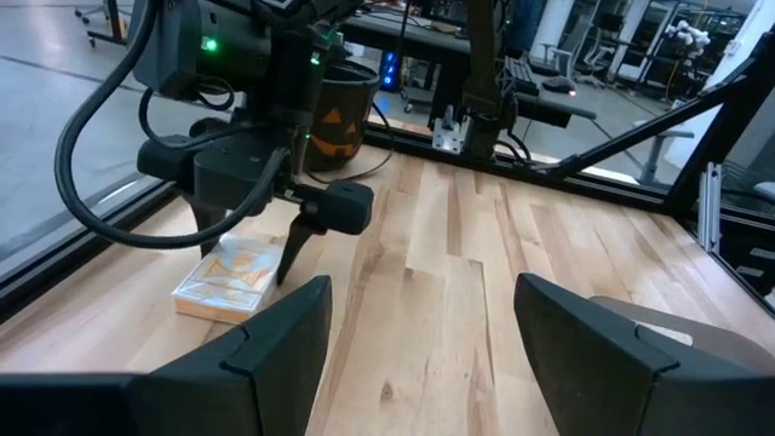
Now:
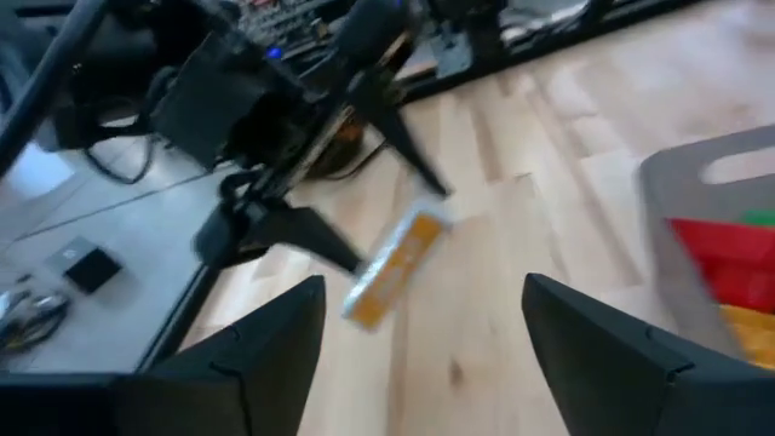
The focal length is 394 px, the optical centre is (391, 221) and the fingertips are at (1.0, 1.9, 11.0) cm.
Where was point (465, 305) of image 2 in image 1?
[407, 341]
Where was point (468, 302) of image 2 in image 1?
[410, 339]
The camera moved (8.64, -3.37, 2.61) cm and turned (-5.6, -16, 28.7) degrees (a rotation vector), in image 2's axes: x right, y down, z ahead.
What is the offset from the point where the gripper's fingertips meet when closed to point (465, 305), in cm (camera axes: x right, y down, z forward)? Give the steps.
In image 1: (407, 341)
Lens distortion: small
Corrected for the turn = (407, 341) rotated by (5.6, 16, -28.7) degrees = (566, 257)
Disparity in x = 566 − 465 = 101 px
Pixels from centre = 566 − 391 = 175 px
Depth = (focal length × move right − pixels from centre × move ahead) / disparity = (394 × 8.64 − 175 × 2.61) / 101 = (3404.16 − 456.75) / 101 = 2947.41 / 101 = 29.2 cm
Right of the camera = (x − centre x) × depth / focal length = (465 − 391) × 29.2 / 394 = 5.5 cm
Down from the camera = (y − centre y) × depth / focal length = (305 − 221) × 29.2 / 394 = 6.2 cm
From the fingertips = (right, down, depth) − fingertips = (5.5, 6.2, 29.2) − (1.0, 1.9, 11.0) = (4.5, 4.3, 18.2) cm
If I closed now, would that point be between the fingertips? no
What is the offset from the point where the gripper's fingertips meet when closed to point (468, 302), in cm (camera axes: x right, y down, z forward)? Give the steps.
In image 1: (410, 339)
Lens distortion: small
Corrected for the turn = (410, 339) rotated by (5.6, 16, -28.7) degrees = (568, 254)
Disparity in x = 568 − 468 = 100 px
Pixels from centre = 568 − 391 = 177 px
Depth = (focal length × move right − pixels from centre × move ahead) / disparity = (394 × 8.64 − 177 × 2.61) / 100 = (3404.16 − 461.97) / 100 = 2942.19 / 100 = 29.4 cm
Right of the camera = (x − centre x) × depth / focal length = (468 − 391) × 29.4 / 394 = 5.7 cm
Down from the camera = (y − centre y) × depth / focal length = (302 − 221) × 29.4 / 394 = 6.0 cm
From the fingertips = (right, down, depth) − fingertips = (5.7, 6.0, 29.4) − (1.0, 1.9, 11.0) = (4.7, 4.1, 18.4) cm
If I closed now, would that point be between the fingertips? no
